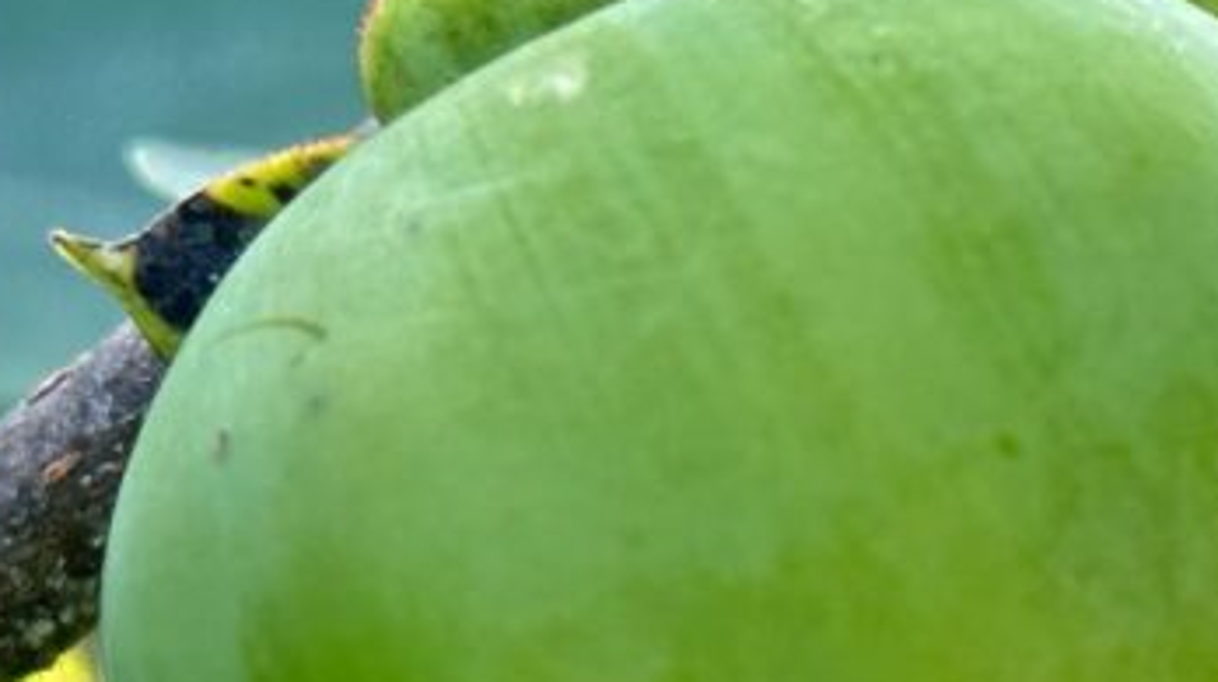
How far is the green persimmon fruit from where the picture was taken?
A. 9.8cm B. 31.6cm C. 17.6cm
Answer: C.
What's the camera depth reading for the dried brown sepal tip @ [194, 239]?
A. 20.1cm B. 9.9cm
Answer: A.
